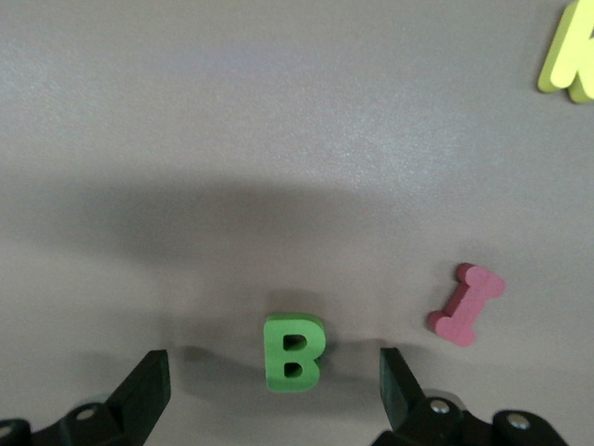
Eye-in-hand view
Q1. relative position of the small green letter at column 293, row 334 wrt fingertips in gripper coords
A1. Shift 9 millimetres right, 15 millimetres up and 13 millimetres back.

